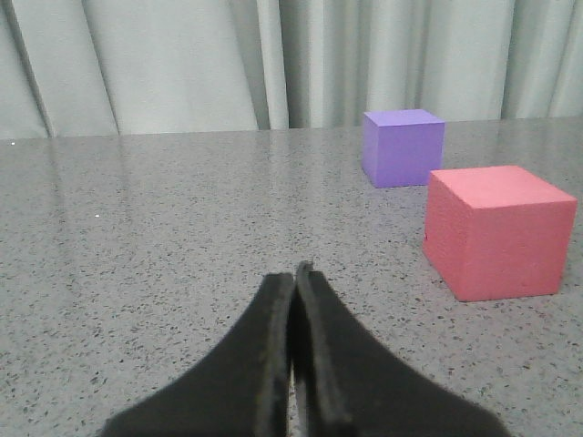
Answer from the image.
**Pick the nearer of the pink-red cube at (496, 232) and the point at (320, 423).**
The point at (320, 423).

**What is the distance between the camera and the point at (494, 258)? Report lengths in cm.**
24.5 centimeters.

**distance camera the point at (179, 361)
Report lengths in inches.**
8.6 inches.

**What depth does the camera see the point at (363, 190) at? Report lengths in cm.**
41.3 centimeters.

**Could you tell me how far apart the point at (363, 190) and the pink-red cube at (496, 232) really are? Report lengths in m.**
0.181 meters.

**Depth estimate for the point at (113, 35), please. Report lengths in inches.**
23.3 inches.

